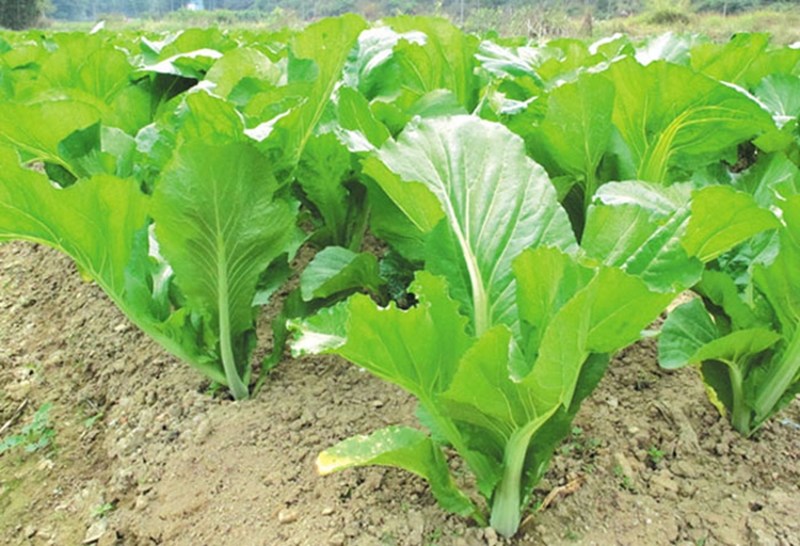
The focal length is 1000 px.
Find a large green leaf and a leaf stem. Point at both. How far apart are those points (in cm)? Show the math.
Large green leaf: at (221, 237), depth ≈ 121.0 cm
Leaf stem: at (225, 327), depth ≈ 131.0 cm
Gap across the image ≈ 11.6 cm
Depth gap = 131.0 - 121.0 = 10.0 cm
Straight-line distance = √(gap across the image² + depth gap²) = √(11.6² + 10.0²) = 15.3 cm
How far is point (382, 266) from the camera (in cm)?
134.9
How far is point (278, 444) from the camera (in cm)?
128.5
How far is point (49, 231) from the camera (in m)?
1.193
